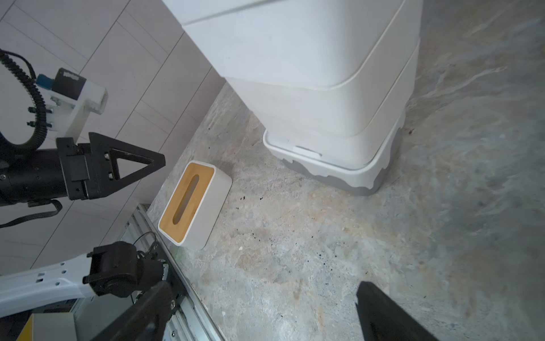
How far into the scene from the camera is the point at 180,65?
64.6cm

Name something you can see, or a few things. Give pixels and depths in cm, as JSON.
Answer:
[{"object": "tabletop", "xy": [339, 259], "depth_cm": 28.8}, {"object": "bamboo-topped box", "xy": [194, 207], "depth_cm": 42.6}]

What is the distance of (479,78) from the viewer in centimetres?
27.9

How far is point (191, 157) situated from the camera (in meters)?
0.631

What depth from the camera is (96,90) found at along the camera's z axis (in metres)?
0.267

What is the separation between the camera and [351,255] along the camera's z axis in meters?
0.282

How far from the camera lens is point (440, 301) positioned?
8.58 inches

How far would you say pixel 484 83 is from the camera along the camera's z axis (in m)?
0.274

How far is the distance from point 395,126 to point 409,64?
65 millimetres

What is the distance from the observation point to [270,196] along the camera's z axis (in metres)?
0.401

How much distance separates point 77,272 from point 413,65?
576 mm

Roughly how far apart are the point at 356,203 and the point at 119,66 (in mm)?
700

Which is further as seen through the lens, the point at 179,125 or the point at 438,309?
the point at 179,125

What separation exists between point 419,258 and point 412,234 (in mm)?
27

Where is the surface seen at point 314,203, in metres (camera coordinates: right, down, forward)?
(0.091, 0.038, 0.343)

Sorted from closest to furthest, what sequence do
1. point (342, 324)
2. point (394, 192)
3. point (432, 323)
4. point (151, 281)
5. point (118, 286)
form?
point (432, 323), point (342, 324), point (394, 192), point (118, 286), point (151, 281)

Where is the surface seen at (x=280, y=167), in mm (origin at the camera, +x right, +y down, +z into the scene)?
(36, -26, 415)

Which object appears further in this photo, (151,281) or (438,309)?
(151,281)
